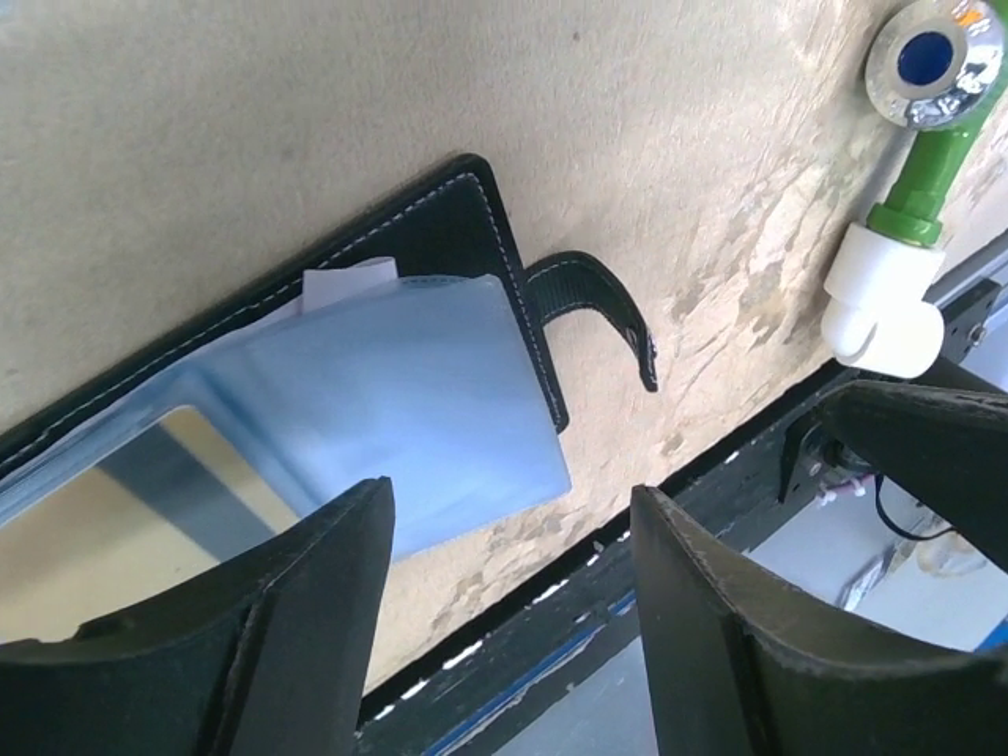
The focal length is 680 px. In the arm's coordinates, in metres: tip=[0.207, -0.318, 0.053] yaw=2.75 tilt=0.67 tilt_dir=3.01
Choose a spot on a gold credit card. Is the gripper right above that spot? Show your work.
Gold credit card: at (170, 507)
Going straight down, the gripper lands at: (459, 442)
Offset right in the picture: about -0.060 m
Offset up in the picture: about 0.004 m
Picture right, in the arm's axes = (cos(yaw), sin(yaw)) = (cos(2.75), sin(2.75)) = (-0.924, 0.382)
Picture up, in the arm's axes = (-sin(yaw), cos(yaw)) = (-0.382, -0.924)
Move = offset right * picture right + offset up * picture up = -0.060 * (-0.924, 0.382) + 0.004 * (-0.382, -0.924) = (0.054, -0.027) m
Target = tip + move = (0.207, -0.318) + (0.054, -0.027) = (0.261, -0.345) m
Length of the move = sqrt(0.054^2 + (-0.027)^2) = 0.060 m
Lined up (within 0.02 m)? 0.060 >= 0.02, so no
